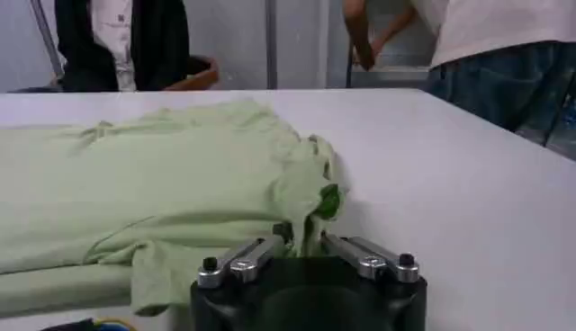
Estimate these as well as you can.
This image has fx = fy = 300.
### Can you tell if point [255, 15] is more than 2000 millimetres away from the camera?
Nope.

